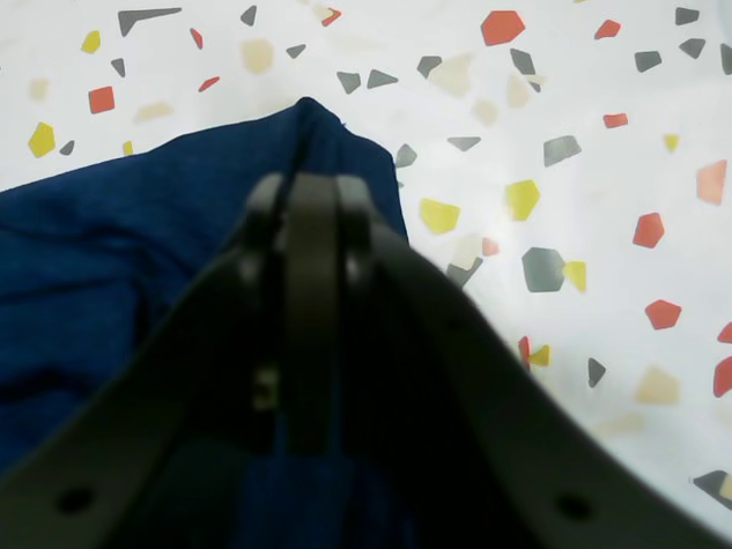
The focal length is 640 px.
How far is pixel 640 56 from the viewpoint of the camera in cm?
21.0

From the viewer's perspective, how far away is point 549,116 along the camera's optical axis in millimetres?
208

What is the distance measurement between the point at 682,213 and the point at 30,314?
0.671 ft

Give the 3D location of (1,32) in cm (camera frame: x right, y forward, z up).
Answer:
(-13.6, 22.7, 9.0)

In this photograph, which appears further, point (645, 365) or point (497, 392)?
point (645, 365)

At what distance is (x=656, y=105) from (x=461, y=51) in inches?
2.49

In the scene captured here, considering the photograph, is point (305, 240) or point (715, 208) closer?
point (305, 240)

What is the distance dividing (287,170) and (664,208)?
4.59 inches

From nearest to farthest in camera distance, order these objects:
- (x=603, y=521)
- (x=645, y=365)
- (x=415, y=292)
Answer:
1. (x=603, y=521)
2. (x=415, y=292)
3. (x=645, y=365)

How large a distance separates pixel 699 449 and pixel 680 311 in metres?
0.040

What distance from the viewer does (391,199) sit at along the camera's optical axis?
20.3cm

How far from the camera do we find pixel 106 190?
0.658 ft

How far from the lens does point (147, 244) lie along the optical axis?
19.6 cm

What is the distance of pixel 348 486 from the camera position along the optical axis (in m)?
0.186

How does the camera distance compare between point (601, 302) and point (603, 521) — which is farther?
point (601, 302)

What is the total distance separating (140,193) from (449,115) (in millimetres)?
103

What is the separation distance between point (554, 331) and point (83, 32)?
0.193 meters

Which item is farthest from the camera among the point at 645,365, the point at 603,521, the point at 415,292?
the point at 645,365

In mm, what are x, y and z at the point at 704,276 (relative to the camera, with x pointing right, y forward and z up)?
(100, 196, -1)

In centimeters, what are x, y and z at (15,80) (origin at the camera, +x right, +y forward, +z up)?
(-12.8, 22.3, 7.1)

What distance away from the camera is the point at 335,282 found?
94 millimetres

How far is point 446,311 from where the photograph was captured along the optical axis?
87 millimetres

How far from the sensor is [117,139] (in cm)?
21.6
